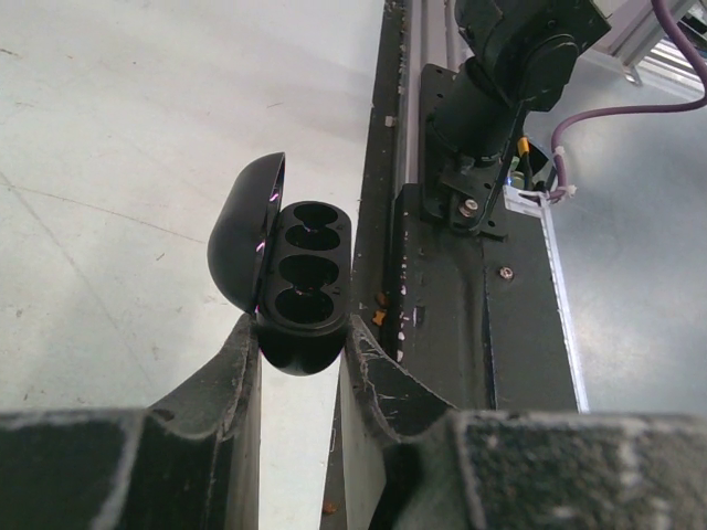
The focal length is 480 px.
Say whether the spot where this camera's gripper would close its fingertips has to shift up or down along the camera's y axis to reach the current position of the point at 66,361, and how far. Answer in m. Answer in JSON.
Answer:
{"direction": "down", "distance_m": 0.029}

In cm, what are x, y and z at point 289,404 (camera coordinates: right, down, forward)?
(-3.4, 7.3, 24.5)

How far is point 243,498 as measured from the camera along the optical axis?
0.087 meters

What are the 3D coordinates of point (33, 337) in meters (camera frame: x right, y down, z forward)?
(-0.156, 0.035, 0.218)

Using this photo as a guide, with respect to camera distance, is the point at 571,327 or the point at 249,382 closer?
the point at 249,382

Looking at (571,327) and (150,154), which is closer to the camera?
(150,154)

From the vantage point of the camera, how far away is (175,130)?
323mm

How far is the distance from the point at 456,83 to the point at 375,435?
34.6 cm

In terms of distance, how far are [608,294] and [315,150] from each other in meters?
0.248

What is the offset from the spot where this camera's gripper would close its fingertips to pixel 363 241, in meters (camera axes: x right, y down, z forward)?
(0.021, -0.035, 0.189)

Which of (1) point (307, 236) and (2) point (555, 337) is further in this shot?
(2) point (555, 337)

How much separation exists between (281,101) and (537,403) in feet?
0.940

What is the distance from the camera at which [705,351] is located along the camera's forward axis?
37.6 centimetres

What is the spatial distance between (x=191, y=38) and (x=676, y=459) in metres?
0.435

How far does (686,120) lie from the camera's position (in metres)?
0.607

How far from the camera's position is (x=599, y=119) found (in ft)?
1.751

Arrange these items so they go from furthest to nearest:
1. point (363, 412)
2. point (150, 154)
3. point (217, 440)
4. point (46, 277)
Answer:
1. point (150, 154)
2. point (46, 277)
3. point (363, 412)
4. point (217, 440)

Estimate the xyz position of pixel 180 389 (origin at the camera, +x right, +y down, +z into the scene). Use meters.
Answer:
(-0.033, 0.023, 0.087)

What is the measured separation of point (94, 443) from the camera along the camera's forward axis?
0.113ft

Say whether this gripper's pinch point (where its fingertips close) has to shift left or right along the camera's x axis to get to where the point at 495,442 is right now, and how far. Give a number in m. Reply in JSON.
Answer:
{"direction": "right", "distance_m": 0.025}

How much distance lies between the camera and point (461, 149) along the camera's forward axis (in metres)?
0.382

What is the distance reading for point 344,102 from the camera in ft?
1.330

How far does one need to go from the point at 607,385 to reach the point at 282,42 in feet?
1.236

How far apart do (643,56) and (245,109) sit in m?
0.553

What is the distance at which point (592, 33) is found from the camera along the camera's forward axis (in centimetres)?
30.5

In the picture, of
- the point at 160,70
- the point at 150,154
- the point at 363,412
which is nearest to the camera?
the point at 363,412

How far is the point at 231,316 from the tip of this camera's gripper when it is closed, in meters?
0.125
